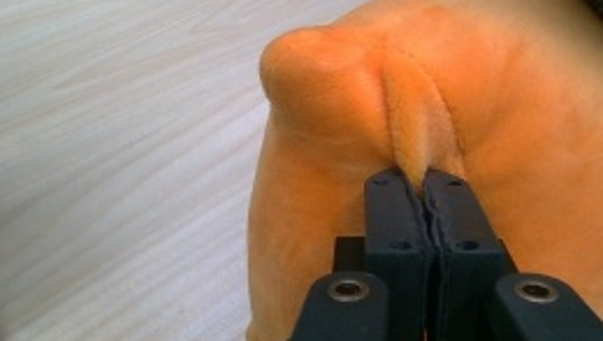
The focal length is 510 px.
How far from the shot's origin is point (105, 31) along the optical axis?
0.944 ft

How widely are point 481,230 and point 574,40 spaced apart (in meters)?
0.058

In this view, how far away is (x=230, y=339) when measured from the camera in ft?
0.578

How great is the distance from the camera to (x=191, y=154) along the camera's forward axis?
0.230 m

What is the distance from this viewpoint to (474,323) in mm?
76

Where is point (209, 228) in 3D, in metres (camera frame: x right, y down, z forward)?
(-0.035, 0.023, 0.205)

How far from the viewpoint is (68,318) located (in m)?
0.184

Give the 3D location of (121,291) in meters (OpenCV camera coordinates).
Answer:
(-0.064, 0.044, 0.190)

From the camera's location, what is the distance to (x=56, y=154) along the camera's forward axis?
0.233 meters

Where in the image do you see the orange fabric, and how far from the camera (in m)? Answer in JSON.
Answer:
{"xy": [413, 138], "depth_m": 0.096}

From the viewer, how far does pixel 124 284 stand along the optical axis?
0.192 m

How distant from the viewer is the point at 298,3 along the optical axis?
0.302 metres

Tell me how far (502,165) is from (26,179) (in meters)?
0.198

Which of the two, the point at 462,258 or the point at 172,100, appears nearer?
the point at 462,258

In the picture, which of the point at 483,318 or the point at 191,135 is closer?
the point at 483,318

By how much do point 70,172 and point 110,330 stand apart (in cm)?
7.6

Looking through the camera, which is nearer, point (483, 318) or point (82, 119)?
point (483, 318)

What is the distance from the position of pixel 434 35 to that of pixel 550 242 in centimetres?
5.4
